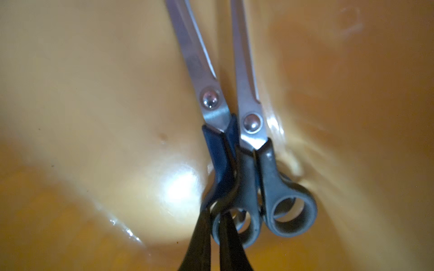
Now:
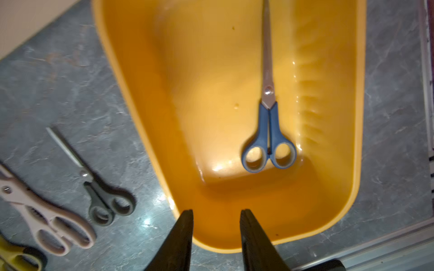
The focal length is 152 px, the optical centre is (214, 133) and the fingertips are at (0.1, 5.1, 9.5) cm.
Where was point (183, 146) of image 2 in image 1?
[92, 224]
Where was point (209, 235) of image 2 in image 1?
out of view
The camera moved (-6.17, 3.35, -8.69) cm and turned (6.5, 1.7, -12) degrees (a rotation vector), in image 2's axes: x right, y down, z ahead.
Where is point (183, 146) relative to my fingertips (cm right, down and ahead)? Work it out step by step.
In image 1: (92, 224)
Lens distortion: small
Without the rotation = (92, 224) rotated by (-6.5, -1.7, 12) degrees = (55, 220)
Disparity in x = 55 − 183 = -128 px
Pixels from centre = 55 − 214 = -159 px
Depth = (focal length × move right − pixels from centre × move ahead) ÷ disparity = (152 × (-6.17) − (-159) × (-8.69)) ÷ (-128) = (-937.84 − 1381.71) ÷ (-128) = -2319.55 ÷ (-128) = 18.1 cm
Right of the camera ≈ -3.6 cm
Down from the camera ≈ 1.4 cm
Offset = (right, down, depth) − fingertips = (-3.6, 1.4, 18.1) − (0.1, 5.1, 9.5) = (-3.7, -3.7, 8.6) cm
Between the fingers? no
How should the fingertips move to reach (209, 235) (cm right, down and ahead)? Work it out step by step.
In image 1: out of view, so can't triangulate
Depth by eye ≈ 15.6 cm
Right of the camera ≈ -0.5 cm
Down from the camera ≈ 9.8 cm
Offset = (right, down, depth) − fingertips = (-0.5, 9.8, 15.6) − (0.1, 5.1, 9.5) = (-0.6, 4.7, 6.1) cm
Between the fingers? no
